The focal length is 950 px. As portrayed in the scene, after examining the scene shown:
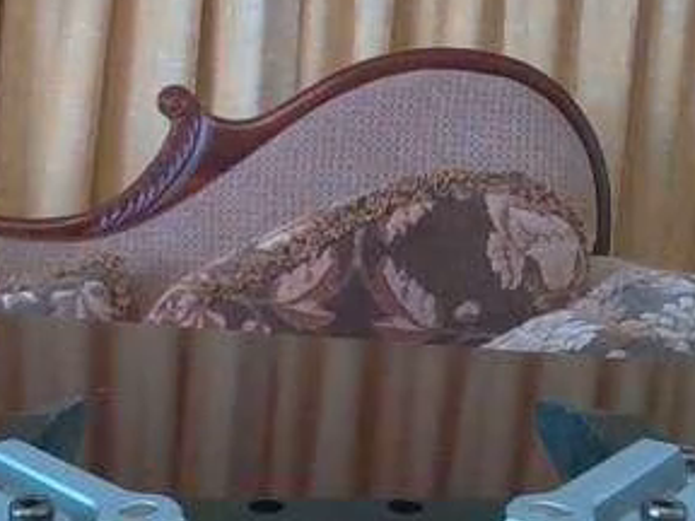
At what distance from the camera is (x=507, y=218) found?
1.491 meters

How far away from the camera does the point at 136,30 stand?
2173 mm

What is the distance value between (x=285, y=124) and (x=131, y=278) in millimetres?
402

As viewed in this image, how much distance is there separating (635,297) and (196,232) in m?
0.739

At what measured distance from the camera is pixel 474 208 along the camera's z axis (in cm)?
148.7

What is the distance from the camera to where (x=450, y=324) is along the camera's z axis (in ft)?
4.786

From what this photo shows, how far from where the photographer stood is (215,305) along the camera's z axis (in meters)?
1.451

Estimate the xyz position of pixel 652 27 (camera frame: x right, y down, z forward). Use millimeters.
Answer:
(729, -562, 2299)

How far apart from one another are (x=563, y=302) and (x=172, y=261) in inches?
25.91

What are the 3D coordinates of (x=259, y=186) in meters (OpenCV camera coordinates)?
(-0.159, -0.133, 1.680)

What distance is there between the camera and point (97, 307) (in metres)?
1.510

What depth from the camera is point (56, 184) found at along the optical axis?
2202 mm

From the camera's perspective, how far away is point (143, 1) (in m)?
2.160

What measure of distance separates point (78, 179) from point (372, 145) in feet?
2.835

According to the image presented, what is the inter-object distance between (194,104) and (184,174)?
5.10 inches

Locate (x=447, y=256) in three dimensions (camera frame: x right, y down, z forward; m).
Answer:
(0.151, -0.007, 1.474)

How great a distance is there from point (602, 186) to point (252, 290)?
27.97 inches

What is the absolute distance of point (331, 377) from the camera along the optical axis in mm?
468
